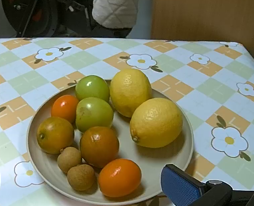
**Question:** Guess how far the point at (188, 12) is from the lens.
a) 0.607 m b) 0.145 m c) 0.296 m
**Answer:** a

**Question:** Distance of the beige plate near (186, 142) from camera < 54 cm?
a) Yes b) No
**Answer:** a

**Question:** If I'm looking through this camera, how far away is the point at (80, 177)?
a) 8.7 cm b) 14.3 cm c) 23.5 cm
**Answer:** c

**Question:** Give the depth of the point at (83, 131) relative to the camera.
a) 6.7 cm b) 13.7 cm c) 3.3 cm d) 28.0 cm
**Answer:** d

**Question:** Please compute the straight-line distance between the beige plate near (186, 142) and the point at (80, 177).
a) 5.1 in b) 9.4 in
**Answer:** a

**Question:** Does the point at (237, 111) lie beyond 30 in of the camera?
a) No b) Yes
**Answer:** a

